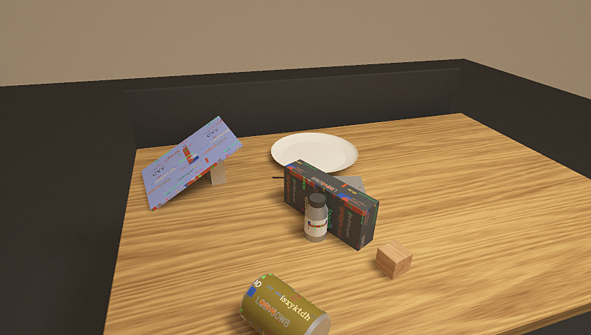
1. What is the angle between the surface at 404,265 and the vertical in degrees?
0
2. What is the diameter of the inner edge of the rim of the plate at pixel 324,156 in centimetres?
24
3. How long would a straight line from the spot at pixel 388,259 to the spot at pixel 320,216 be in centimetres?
14
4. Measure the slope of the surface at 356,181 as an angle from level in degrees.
0
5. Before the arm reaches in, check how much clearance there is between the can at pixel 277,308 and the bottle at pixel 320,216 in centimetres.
14
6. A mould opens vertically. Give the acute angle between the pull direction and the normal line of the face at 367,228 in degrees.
90
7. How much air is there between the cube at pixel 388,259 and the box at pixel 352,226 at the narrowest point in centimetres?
4
